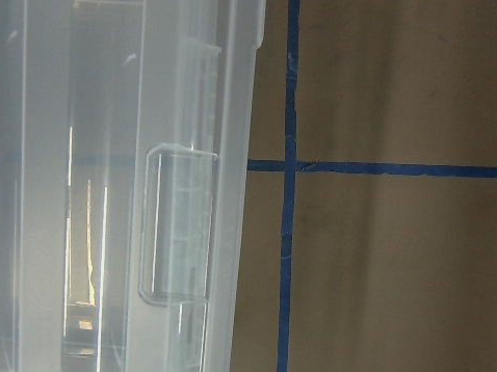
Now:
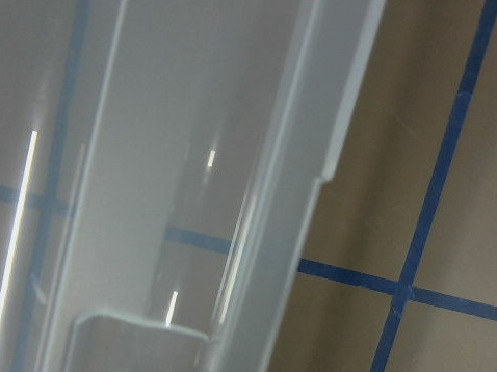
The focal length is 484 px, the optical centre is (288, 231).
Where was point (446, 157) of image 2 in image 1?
out of view
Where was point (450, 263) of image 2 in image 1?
out of view
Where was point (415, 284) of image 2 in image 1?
out of view
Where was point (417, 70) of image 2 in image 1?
out of view
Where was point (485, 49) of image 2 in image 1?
out of view
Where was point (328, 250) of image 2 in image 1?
[488, 156]
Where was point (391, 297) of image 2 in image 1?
out of view
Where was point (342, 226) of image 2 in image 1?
[496, 135]
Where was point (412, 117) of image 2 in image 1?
out of view
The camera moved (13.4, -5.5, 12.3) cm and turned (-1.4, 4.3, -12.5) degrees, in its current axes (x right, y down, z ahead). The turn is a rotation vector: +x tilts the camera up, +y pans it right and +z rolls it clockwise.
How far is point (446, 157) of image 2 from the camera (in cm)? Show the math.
Match in image 1: out of view, so can't triangulate
Depth by eye ≈ 32.2 cm
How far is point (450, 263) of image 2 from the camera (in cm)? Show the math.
Match in image 1: out of view, so can't triangulate
Depth by eye ≈ 33.6 cm
